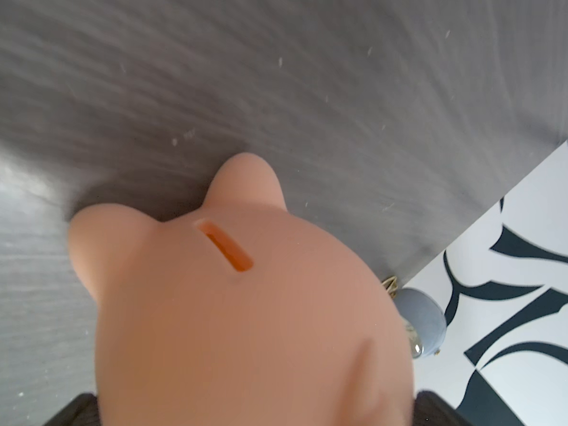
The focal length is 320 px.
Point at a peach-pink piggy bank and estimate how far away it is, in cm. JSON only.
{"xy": [255, 368], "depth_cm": 7.5}
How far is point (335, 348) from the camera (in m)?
0.08
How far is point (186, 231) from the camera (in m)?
0.10
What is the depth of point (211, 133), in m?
0.12
